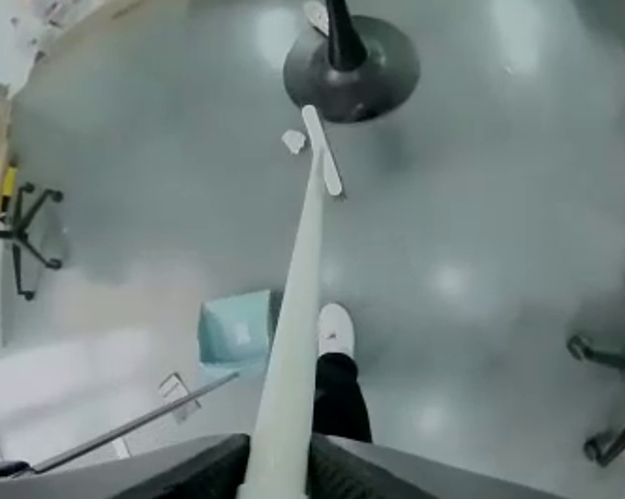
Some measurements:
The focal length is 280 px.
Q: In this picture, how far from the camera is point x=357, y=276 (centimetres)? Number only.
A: 84.8
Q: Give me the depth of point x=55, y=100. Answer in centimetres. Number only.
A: 131.0
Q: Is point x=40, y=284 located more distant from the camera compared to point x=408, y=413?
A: yes
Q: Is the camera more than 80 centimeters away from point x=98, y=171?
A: yes
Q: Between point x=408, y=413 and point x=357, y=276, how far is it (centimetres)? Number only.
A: 45.2
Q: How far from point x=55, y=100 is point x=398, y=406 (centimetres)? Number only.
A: 244.1
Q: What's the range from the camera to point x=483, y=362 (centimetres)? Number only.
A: 74.7
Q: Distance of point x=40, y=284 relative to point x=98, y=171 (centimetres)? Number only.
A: 76.0
